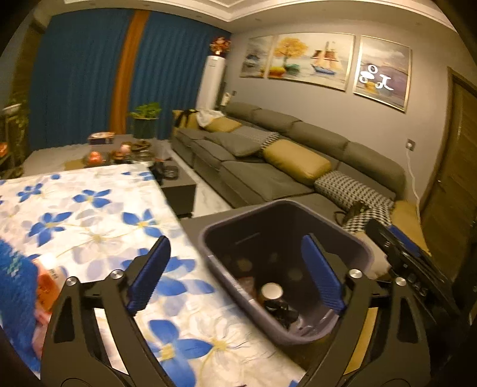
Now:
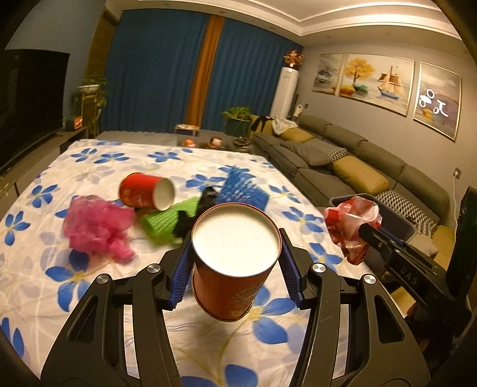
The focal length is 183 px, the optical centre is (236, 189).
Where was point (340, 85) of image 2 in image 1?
[269, 67]
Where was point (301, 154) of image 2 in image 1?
[226, 145]
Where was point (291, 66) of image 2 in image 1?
[217, 54]
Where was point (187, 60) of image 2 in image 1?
[108, 61]
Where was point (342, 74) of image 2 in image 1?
[271, 55]
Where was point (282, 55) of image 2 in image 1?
[208, 44]
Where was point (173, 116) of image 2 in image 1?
[96, 123]
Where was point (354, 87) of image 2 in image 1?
[284, 67]
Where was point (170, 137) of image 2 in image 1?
[95, 147]
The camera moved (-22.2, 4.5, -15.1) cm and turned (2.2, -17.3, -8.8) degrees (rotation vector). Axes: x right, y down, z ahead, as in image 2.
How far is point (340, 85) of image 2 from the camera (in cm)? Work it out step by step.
Match in image 1: (269, 67)
Lens distortion: too large to triangulate
Estimated depth ≈ 213.5 cm
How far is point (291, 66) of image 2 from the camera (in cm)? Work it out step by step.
Match in image 1: (217, 54)
Lens distortion: too large to triangulate
Estimated depth ≈ 280.6 cm
